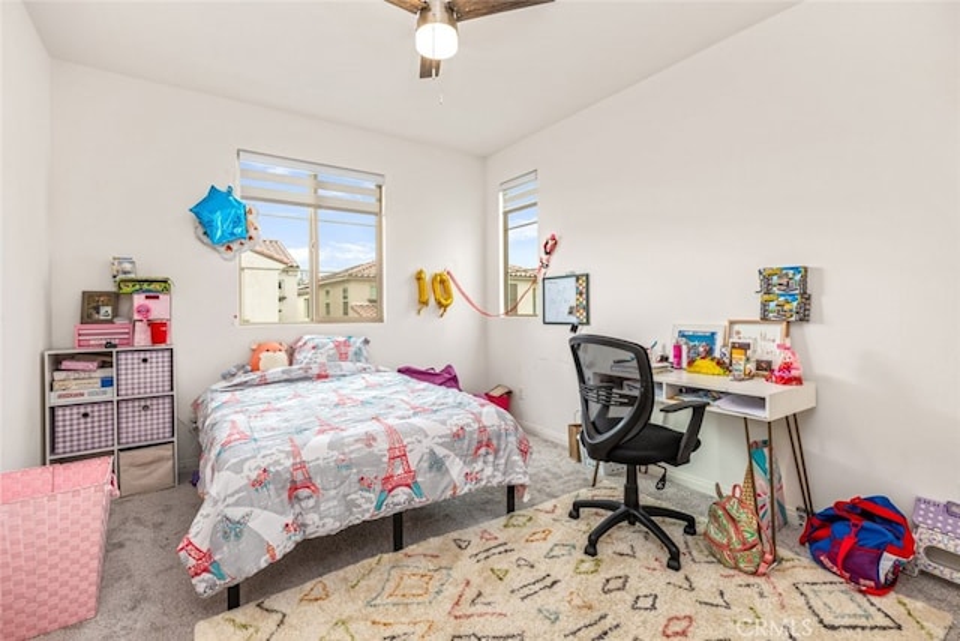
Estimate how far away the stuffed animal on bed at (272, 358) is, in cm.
346.3
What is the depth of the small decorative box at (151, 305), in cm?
301.7
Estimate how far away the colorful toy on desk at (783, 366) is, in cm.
234.0
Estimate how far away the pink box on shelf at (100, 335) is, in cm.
285.2
